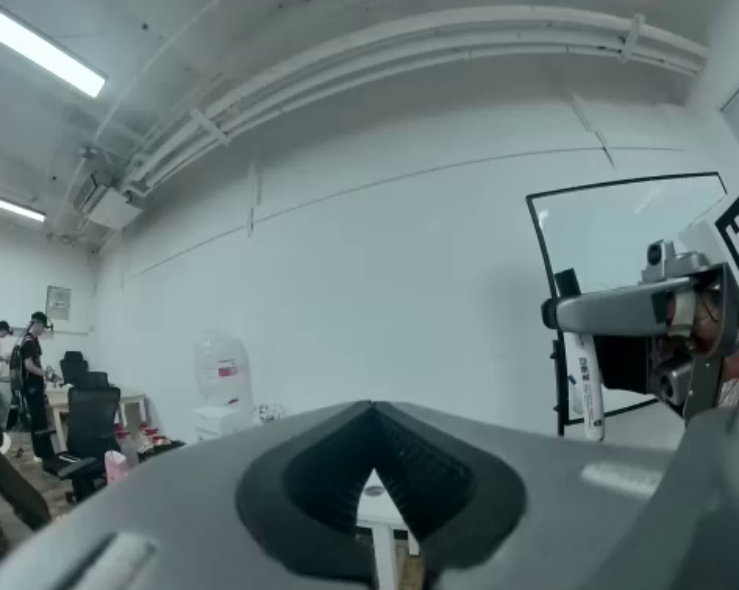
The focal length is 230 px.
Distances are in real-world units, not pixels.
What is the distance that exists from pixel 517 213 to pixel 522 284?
0.387m

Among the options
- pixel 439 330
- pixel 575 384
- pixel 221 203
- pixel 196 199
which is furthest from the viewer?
pixel 196 199

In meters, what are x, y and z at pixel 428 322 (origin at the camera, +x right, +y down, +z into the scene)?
(0.298, 0.139, 1.164)

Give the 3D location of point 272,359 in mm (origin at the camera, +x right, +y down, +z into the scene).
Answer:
(-611, 415, 1411)

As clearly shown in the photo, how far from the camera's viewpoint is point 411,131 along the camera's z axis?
1.322m

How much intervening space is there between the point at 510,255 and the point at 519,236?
11.7 cm

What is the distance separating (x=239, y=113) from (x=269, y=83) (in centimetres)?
34.1

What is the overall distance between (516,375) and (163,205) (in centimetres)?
364.1

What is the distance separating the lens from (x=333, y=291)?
4.393 feet

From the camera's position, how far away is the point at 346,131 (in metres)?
1.474

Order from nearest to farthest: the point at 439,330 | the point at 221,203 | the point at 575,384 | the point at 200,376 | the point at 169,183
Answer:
1. the point at 575,384
2. the point at 439,330
3. the point at 200,376
4. the point at 221,203
5. the point at 169,183

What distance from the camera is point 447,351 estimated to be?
1.120m

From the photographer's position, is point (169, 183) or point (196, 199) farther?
point (169, 183)

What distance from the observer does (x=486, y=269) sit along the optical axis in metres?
1.108

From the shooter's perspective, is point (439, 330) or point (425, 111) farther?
point (425, 111)

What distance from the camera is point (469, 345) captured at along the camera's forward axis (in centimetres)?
109.2

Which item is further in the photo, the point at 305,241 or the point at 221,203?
the point at 221,203

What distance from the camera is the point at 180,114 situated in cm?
133.7

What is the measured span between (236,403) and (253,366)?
0.897 ft

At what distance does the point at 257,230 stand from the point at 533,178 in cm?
182.2

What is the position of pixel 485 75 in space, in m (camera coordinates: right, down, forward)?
(0.858, -1.606, 1.226)

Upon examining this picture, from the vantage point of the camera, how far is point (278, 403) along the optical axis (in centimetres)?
136.3

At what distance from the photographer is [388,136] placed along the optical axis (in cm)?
136.7
